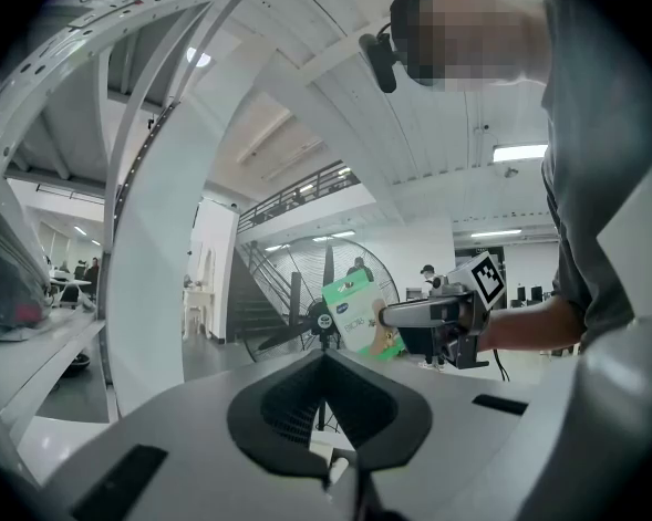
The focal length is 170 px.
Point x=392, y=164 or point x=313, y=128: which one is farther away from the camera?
Point x=392, y=164.
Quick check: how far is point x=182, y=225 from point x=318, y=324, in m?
Around 0.66 m.
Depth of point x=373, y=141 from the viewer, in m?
Around 1.88 m.
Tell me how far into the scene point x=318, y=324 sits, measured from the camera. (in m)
Around 0.72 m.
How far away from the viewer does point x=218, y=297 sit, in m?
Around 2.34 m.
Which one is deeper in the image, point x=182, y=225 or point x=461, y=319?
Point x=182, y=225.
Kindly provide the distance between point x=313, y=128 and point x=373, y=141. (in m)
Around 0.88 m.
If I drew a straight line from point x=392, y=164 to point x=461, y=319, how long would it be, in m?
Around 2.74 m.
